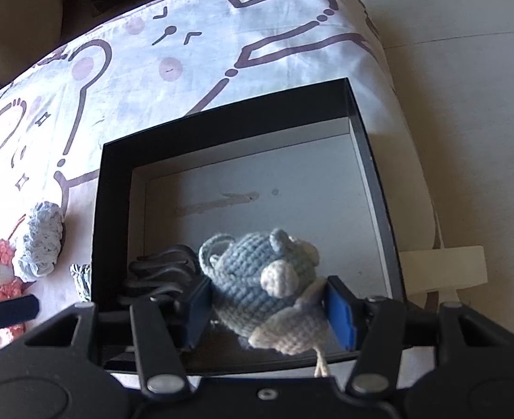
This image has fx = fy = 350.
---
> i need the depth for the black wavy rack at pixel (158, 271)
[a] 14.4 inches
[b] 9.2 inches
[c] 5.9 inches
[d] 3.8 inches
[b] 9.2 inches
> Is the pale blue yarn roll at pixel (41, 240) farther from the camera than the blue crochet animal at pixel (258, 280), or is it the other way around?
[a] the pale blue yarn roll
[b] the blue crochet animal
[a] the pale blue yarn roll
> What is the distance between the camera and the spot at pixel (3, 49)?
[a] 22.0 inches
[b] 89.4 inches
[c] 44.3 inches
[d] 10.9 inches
[a] 22.0 inches
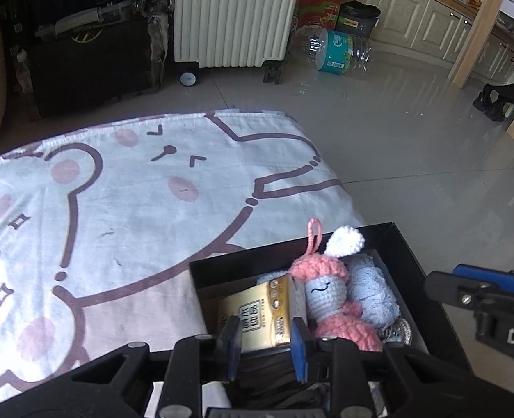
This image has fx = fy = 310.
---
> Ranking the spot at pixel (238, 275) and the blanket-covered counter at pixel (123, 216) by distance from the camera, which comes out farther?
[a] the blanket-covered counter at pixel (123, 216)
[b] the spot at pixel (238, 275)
[a] the blanket-covered counter at pixel (123, 216)
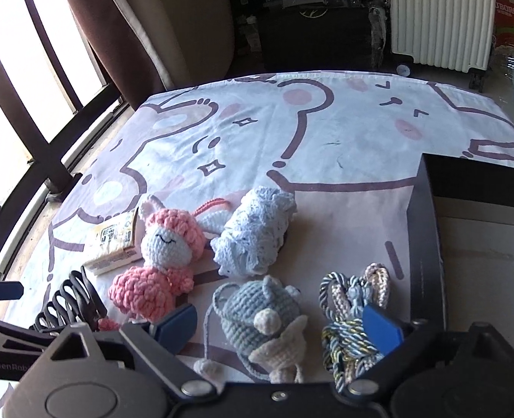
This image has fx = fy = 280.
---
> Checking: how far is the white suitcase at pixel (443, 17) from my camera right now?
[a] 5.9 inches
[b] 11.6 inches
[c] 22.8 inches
[c] 22.8 inches
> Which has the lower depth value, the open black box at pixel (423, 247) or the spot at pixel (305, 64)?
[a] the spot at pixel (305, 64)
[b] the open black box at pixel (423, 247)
[b] the open black box at pixel (423, 247)
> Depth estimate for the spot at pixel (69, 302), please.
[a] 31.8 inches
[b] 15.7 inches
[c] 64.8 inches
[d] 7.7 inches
[d] 7.7 inches
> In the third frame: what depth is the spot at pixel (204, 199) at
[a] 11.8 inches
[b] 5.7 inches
[a] 11.8 inches
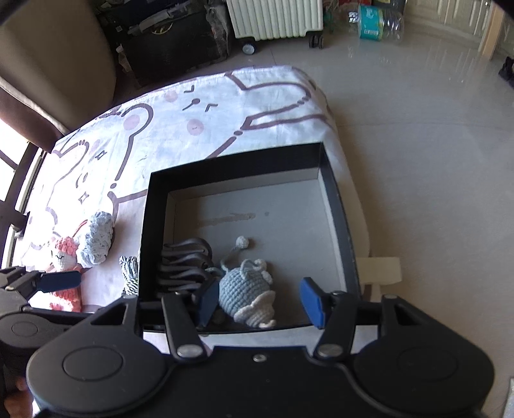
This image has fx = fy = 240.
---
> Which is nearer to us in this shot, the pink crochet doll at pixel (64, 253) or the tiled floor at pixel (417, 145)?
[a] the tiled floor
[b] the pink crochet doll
[b] the pink crochet doll
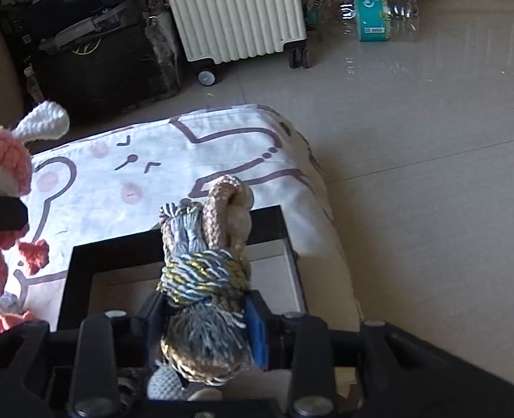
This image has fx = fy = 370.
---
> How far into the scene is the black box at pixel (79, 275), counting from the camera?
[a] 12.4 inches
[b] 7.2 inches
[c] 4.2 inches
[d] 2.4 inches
[a] 12.4 inches
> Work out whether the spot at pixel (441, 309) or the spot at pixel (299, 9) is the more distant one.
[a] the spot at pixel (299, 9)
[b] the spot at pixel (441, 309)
[a] the spot at pixel (299, 9)
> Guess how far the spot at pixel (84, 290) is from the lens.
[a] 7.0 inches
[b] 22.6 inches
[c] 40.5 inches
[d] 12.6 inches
[d] 12.6 inches
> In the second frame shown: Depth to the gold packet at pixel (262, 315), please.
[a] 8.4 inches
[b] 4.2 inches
[a] 8.4 inches
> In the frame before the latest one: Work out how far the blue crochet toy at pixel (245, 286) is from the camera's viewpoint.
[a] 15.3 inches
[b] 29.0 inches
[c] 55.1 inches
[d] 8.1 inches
[d] 8.1 inches
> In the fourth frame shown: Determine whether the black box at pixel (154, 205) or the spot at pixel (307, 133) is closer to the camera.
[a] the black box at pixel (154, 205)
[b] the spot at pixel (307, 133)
[a] the black box at pixel (154, 205)
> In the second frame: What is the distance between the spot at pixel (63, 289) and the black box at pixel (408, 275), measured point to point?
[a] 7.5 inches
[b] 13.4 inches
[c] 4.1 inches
[b] 13.4 inches
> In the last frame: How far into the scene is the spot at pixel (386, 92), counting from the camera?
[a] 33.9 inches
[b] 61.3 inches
[a] 33.9 inches
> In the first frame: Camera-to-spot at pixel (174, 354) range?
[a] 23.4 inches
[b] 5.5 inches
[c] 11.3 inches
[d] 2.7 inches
[d] 2.7 inches
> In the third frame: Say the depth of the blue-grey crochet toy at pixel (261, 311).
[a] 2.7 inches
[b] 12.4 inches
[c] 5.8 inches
[c] 5.8 inches
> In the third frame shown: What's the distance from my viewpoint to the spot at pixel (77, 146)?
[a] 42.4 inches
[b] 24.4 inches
[b] 24.4 inches
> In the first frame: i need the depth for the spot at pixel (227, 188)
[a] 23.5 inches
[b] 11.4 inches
[b] 11.4 inches
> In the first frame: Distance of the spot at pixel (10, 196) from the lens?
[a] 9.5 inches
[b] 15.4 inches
[b] 15.4 inches
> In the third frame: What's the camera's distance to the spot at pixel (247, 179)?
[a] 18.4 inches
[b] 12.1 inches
[b] 12.1 inches
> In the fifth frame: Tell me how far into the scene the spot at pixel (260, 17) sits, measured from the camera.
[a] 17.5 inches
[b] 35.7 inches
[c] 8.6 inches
[b] 35.7 inches
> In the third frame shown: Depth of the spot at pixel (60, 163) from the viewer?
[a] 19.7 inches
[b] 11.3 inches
[a] 19.7 inches
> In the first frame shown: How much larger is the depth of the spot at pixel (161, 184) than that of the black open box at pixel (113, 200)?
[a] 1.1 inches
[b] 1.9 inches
[b] 1.9 inches
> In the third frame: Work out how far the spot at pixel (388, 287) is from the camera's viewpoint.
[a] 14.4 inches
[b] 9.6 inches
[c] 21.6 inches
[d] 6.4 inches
[d] 6.4 inches
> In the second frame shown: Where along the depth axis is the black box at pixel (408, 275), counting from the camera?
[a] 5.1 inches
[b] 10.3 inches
[b] 10.3 inches
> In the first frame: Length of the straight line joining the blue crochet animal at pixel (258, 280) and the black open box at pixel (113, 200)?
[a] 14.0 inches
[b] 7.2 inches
[b] 7.2 inches
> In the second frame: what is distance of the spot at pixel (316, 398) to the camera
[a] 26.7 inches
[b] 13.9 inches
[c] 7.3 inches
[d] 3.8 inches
[c] 7.3 inches
